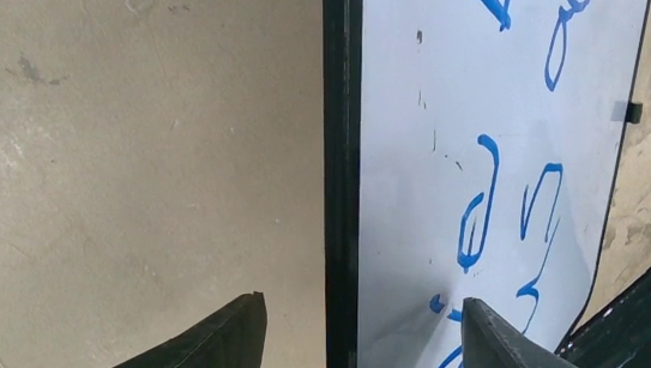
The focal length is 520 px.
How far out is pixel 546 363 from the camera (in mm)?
88

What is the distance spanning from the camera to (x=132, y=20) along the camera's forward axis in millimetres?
256

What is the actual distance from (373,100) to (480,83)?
4.9 centimetres

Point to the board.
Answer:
(399, 169)

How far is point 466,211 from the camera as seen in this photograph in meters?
0.150

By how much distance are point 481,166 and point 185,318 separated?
214 millimetres

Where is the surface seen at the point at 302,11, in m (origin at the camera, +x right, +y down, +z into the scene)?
(-0.011, -0.088, 0.274)

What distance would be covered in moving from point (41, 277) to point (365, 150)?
0.768 feet

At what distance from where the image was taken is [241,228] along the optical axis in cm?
29.7

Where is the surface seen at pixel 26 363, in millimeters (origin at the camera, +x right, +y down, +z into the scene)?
(-157, 96, 285)

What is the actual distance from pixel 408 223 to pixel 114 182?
194 mm

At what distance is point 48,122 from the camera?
10.15 inches

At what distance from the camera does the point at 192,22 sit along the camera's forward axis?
0.263 metres

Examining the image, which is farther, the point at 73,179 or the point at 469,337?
the point at 73,179

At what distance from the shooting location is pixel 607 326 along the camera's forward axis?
0.404 meters

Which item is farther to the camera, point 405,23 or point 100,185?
point 100,185

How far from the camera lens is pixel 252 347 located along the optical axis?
13.3 cm

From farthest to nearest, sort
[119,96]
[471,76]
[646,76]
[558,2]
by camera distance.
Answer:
[646,76] > [119,96] > [558,2] > [471,76]
